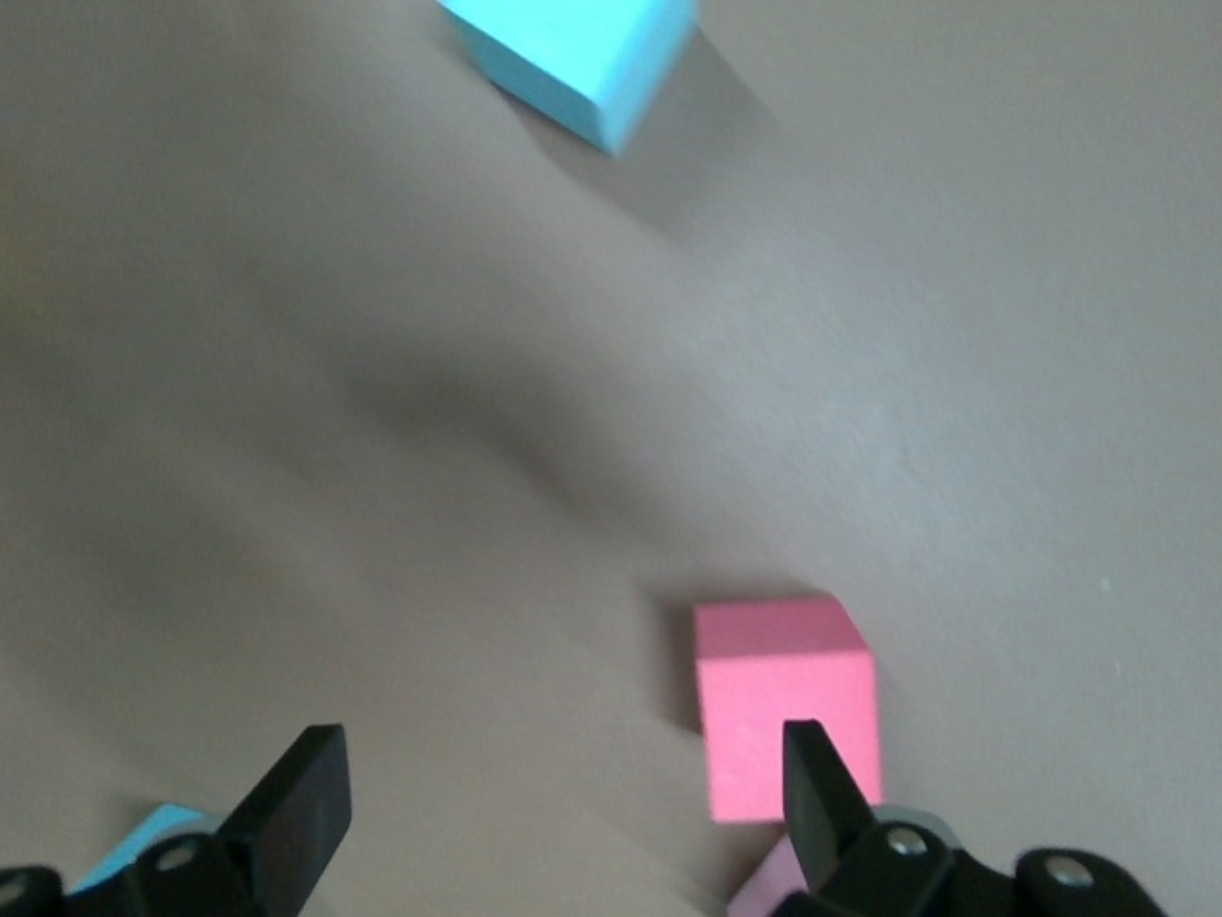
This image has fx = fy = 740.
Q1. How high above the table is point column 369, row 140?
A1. 0.0 cm

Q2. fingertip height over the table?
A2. 14.4 cm

